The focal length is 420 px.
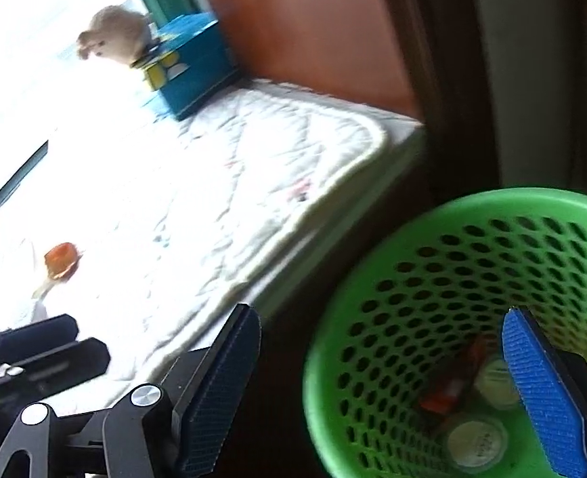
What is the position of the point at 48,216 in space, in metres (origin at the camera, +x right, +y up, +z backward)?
(-0.382, 0.025, -0.563)

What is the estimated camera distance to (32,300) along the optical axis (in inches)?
14.49

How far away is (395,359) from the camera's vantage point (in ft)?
1.20

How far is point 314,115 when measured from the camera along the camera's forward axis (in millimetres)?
391

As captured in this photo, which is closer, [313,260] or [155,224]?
[313,260]

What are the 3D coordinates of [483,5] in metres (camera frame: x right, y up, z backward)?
(0.155, 0.199, -0.288)

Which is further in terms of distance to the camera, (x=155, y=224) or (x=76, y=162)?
(x=76, y=162)

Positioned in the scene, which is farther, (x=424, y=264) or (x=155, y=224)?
(x=155, y=224)

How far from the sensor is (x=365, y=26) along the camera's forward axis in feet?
0.93

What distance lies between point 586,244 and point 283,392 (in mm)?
283

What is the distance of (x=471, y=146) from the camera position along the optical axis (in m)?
0.36

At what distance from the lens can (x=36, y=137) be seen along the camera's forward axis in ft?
2.64

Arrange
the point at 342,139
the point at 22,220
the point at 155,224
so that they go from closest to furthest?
1. the point at 342,139
2. the point at 155,224
3. the point at 22,220

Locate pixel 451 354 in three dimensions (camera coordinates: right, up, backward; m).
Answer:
(0.164, -0.126, -0.411)

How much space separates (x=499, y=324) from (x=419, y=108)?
246 millimetres

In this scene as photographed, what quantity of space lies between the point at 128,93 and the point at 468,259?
0.68 meters

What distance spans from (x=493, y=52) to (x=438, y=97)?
0.09m

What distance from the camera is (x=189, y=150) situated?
462 millimetres

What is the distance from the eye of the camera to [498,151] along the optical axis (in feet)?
1.30

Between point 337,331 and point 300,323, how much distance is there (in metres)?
0.03

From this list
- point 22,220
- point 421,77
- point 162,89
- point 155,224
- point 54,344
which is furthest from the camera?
point 22,220

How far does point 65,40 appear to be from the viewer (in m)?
0.75

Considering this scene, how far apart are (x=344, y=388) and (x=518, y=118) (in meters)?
0.34
